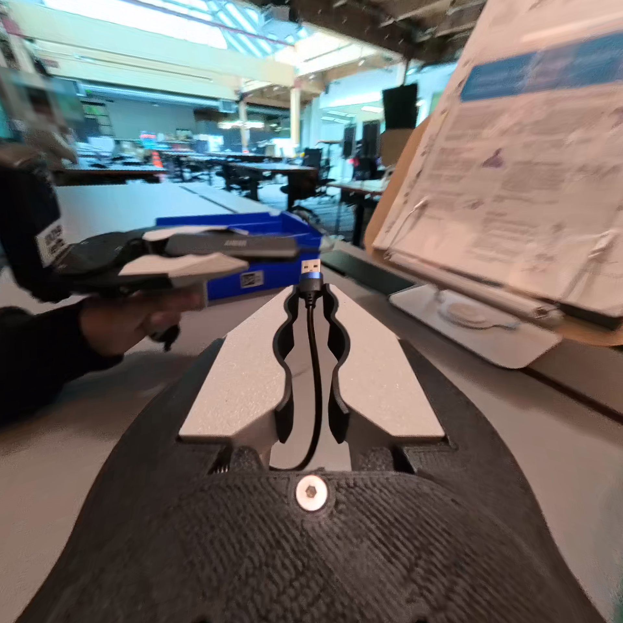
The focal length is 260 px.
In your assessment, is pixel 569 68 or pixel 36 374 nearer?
pixel 36 374

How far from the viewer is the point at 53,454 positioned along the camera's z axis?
0.737 ft

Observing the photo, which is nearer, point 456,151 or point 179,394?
point 179,394

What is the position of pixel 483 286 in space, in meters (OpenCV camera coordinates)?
(0.201, -0.029, 0.305)

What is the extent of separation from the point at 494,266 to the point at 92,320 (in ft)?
1.40

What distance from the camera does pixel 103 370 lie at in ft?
0.94

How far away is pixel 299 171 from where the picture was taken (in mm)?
3239

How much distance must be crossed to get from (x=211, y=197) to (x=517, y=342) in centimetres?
130.3

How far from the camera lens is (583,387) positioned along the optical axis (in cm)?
32.0

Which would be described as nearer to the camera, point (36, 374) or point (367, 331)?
point (367, 331)

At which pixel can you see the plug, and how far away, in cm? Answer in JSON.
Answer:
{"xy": [311, 269], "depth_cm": 15.2}

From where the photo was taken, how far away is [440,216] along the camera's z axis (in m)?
0.36

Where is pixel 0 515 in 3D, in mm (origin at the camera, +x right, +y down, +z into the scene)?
(-222, 146, 187)

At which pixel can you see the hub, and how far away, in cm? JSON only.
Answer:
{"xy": [232, 244], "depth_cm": 23.9}

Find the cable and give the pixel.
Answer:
(313,354)

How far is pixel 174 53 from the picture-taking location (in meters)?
4.88

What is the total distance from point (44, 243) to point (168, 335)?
0.13 meters

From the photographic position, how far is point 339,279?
565 millimetres

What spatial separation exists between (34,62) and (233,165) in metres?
3.94

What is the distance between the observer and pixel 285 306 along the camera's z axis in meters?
0.11
